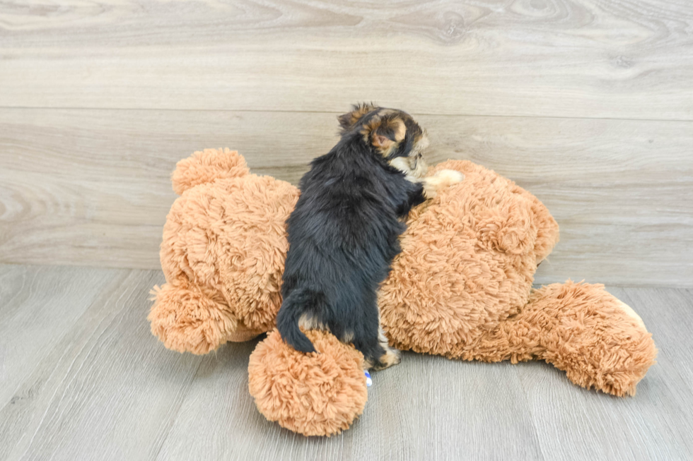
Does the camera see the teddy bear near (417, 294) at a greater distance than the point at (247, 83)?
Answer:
no
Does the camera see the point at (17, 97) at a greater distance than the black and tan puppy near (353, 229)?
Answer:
yes
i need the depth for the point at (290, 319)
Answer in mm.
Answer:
545
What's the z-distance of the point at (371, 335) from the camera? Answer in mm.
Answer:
585
